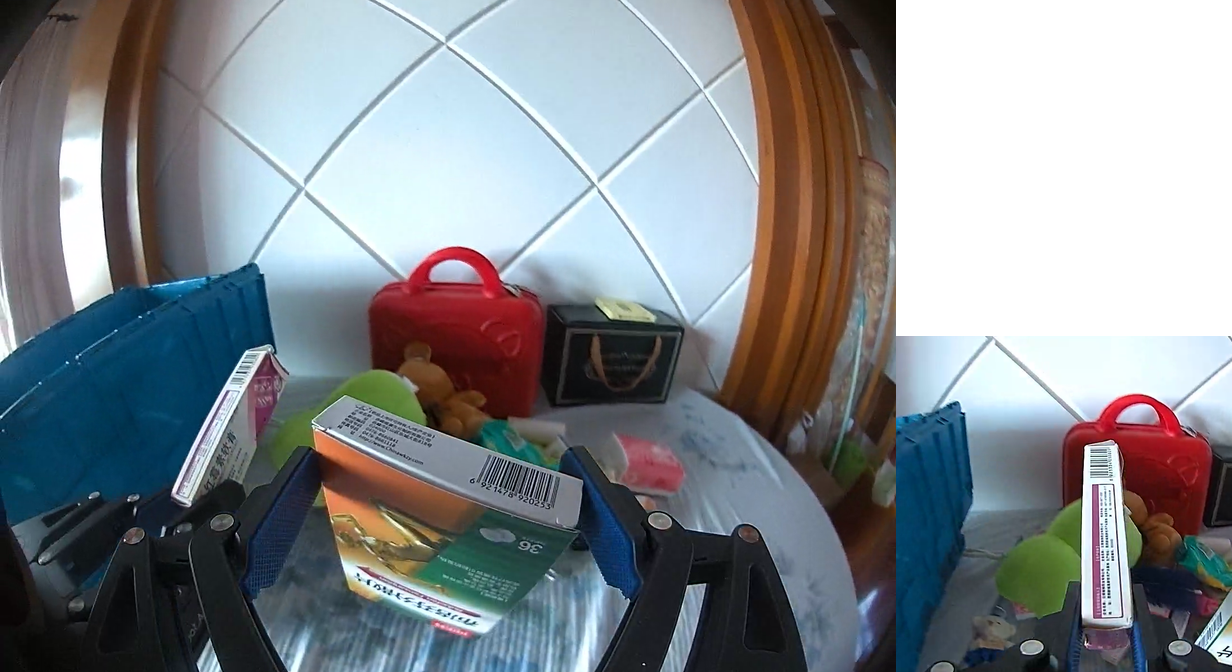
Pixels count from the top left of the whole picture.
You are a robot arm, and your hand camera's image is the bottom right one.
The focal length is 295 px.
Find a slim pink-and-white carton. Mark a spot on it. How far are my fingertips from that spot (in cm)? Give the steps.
Where the fingertips would meet: pixel (1101, 593), depth ≈ 13.1 cm
Slim pink-and-white carton: pixel (1105, 538), depth ≈ 12.2 cm
Ahead = object depth - fingertip depth = 12.2 - 13.1 = -0.9 cm
Right of the fingertips ≈ 0.2 cm
Down from the fingertips ≈ -2.6 cm
Straight-line distance = √(ahead² + right² + down²) = √((-0.9)² + 0.2² + (-2.6)²) = 2.8 cm
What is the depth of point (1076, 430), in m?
0.555
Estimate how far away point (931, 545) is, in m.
0.337
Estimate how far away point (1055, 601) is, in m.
0.335
